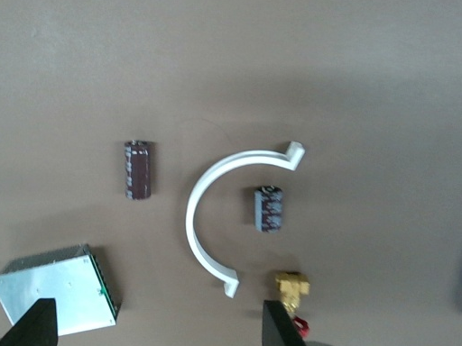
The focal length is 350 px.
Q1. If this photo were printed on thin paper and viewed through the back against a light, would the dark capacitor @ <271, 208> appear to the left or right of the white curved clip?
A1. left

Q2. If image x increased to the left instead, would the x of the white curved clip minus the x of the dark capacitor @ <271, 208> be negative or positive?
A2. positive

